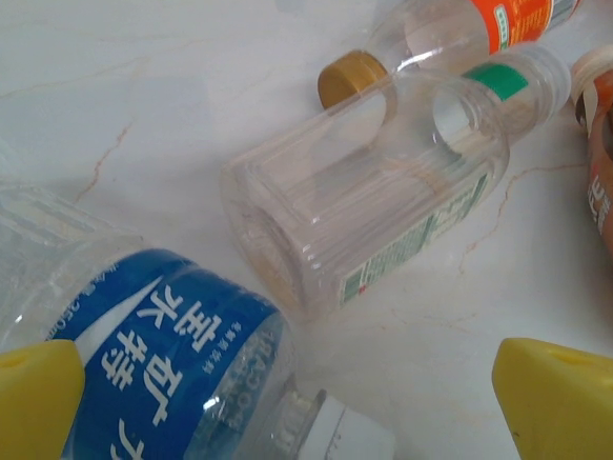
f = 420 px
**how far should the hand go to the side and up or down to be in front of the square bottle at pixel (364,218)
(Unit: cm)**
Roughly 2.5 cm right and 1.0 cm up.

**how far should the hand go to the side and up or down to be in front of the orange bottle at pixel (490,7)
(Unit: cm)**
Roughly 9.9 cm right and 7.3 cm up.

**Is the arm lined up on the blue-label bottle at pixel (180,350), give or take 3.7 cm? (Y/N)**
Y

**If the end effector travels 8 cm straight along where it's pointed, does it stop short of the orange bottle at pixel (490,7)? (Y/N)**
Y

